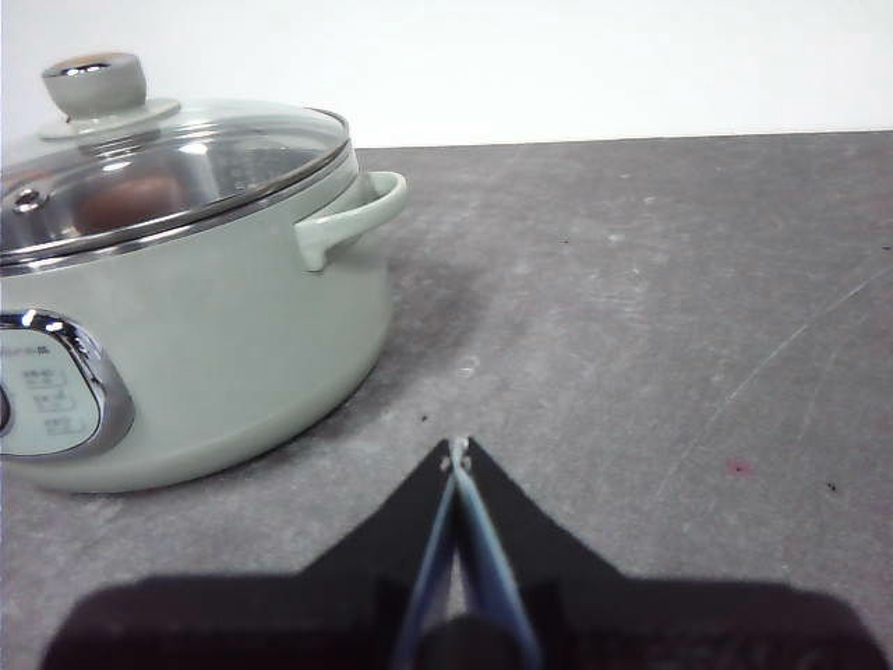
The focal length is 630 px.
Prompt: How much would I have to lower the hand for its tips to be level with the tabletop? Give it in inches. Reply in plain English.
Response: To bring its tips level with the tabletop, the hand must descend 5.0 in.

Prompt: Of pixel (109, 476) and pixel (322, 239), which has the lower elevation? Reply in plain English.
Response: Of pixel (109, 476) and pixel (322, 239), pixel (109, 476) is lower.

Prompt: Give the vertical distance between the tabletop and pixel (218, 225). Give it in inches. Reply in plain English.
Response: Pixel (218, 225) is 5.2 in above the tabletop.

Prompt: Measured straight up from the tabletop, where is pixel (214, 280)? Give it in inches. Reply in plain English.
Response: Relative to the tabletop, the height of pixel (214, 280) is 4.4 in.

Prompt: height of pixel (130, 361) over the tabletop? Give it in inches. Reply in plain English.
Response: Relative to the tabletop, the height of pixel (130, 361) is 3.5 in.

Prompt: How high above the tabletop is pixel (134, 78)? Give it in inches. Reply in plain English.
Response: Pixel (134, 78) is 7.2 in above the tabletop.

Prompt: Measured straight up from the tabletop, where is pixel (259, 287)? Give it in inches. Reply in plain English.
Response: Relative to the tabletop, the height of pixel (259, 287) is 4.0 in.

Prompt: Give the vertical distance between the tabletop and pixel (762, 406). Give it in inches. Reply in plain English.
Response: Pixel (762, 406) is 0.0 in above the tabletop.

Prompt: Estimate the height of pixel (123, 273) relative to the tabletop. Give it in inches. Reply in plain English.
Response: Relative to the tabletop, the height of pixel (123, 273) is 4.9 in.

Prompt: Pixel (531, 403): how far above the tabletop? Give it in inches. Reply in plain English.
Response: Measured up from the tabletop, pixel (531, 403) is at 0.0 in.

